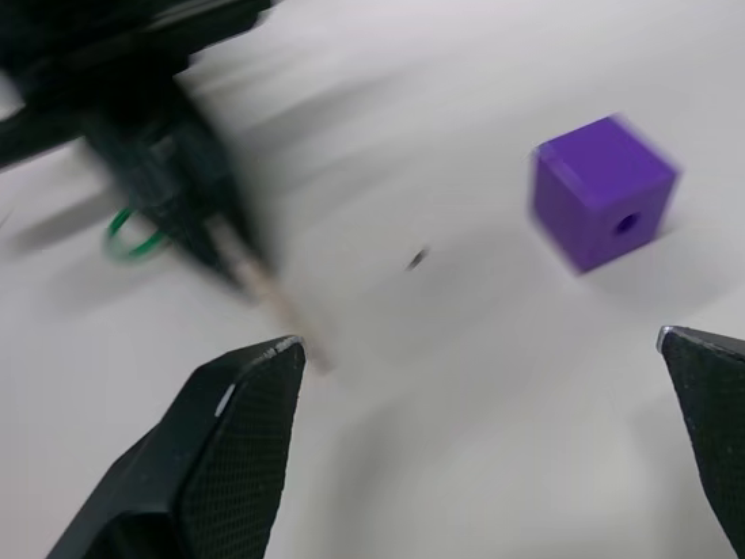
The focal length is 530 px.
Q: Edge to edge, how wide is the purple cube (cm)?
A: I'd put it at 3.9cm.
Q: Where along the depth axis is the purple cube, counting from the camera (cm)?
A: It's roughly 14.5cm from the lens.
